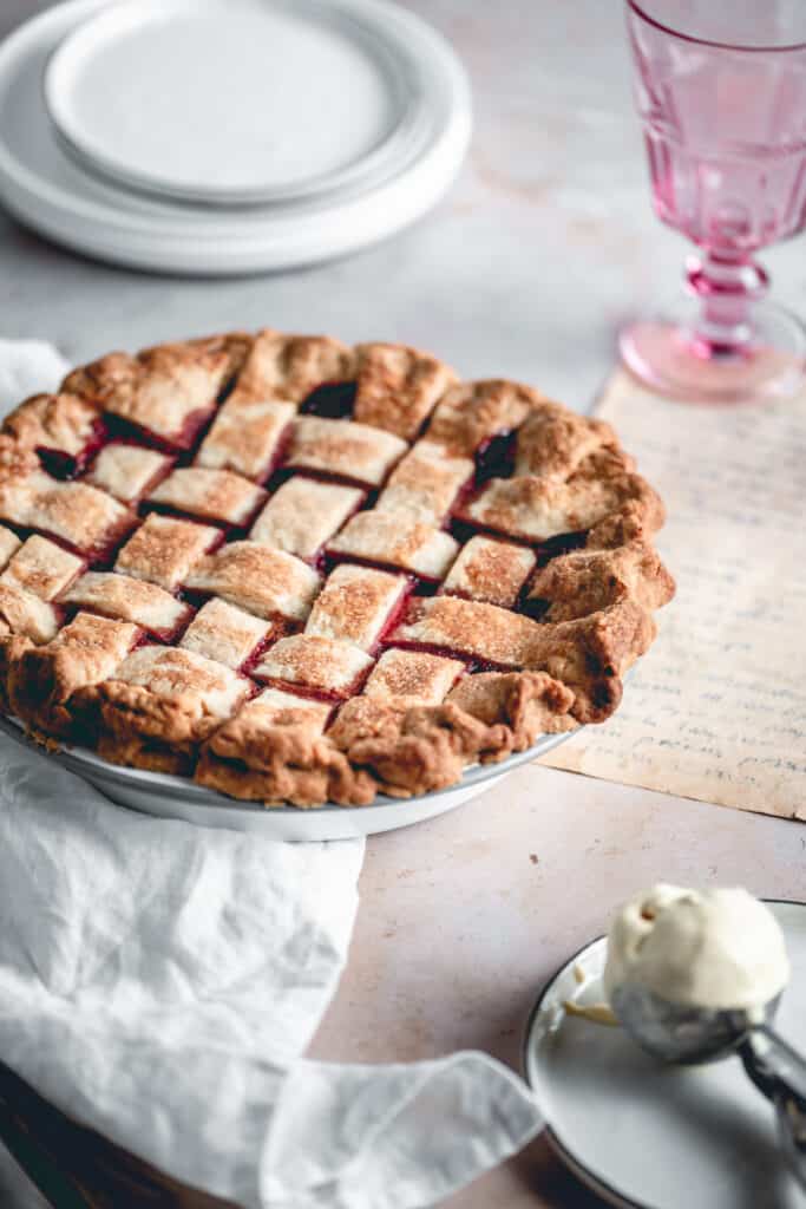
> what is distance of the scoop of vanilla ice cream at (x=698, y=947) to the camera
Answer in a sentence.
From where the picture was taken, the scoop of vanilla ice cream at (x=698, y=947) is about 69.0 centimeters away.
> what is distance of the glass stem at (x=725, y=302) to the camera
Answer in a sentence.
From where the picture was taken, the glass stem at (x=725, y=302) is about 102.5 centimeters away.
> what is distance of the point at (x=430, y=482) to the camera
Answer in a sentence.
From where the picture was taken, the point at (x=430, y=482) is about 86.7 centimeters away.
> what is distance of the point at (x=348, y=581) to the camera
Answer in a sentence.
From where the picture was taken, the point at (x=348, y=581) is about 82.6 centimeters away.
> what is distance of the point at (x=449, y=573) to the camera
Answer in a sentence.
From where the picture was taken, the point at (x=449, y=573) is about 83.5 centimeters away.
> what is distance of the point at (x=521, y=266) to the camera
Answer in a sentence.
From where the picture was taken, the point at (x=521, y=266) is about 108.5 centimeters away.
